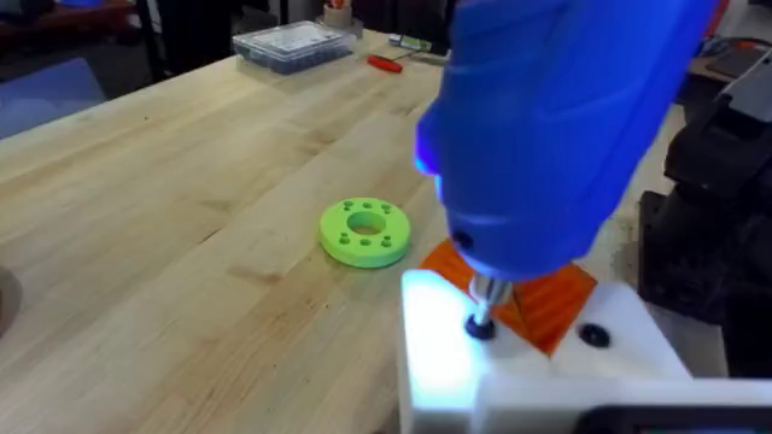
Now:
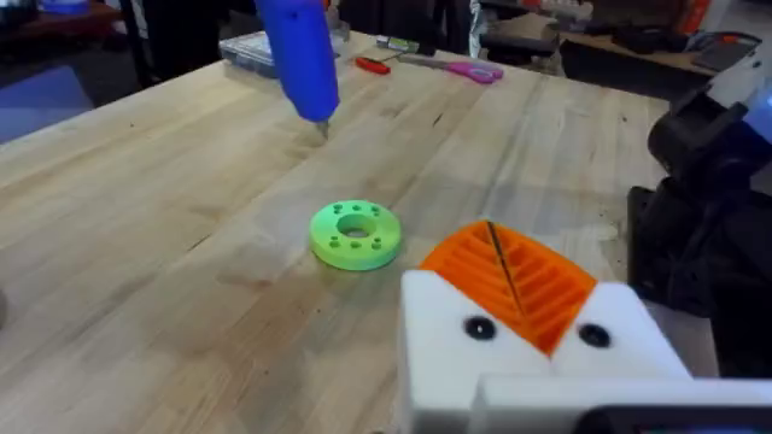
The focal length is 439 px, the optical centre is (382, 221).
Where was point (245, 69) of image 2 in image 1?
[258, 64]
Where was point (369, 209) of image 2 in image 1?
[380, 206]
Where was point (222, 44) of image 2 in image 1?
[235, 39]
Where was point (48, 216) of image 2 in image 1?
[62, 205]
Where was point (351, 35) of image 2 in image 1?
[364, 33]
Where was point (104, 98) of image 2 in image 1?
[117, 90]
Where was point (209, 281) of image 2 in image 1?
[219, 274]
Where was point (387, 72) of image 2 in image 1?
[399, 71]
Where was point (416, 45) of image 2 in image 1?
[428, 44]
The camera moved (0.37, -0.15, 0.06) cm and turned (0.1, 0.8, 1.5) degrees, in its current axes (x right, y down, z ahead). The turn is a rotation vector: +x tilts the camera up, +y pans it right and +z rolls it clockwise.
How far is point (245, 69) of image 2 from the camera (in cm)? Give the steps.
Match in image 1: (258, 64)
Lens distortion: small
With the camera's turn undone = (258, 64) rotated by (-0.1, -0.8, -1.5) degrees = (247, 68)
Parallax in x = 247 − 245 = 2 px, too small to triangulate
Depth by eye ≈ 77.0 cm
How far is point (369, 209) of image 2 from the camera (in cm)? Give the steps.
Match in image 1: (380, 206)
Lens distortion: small
With the camera's turn undone = (380, 206) rotated by (-0.1, -0.8, -1.5) degrees = (373, 207)
Parallax in x = 373 − 369 = 4 px, too small to triangulate
Depth by eye ≈ 44.5 cm
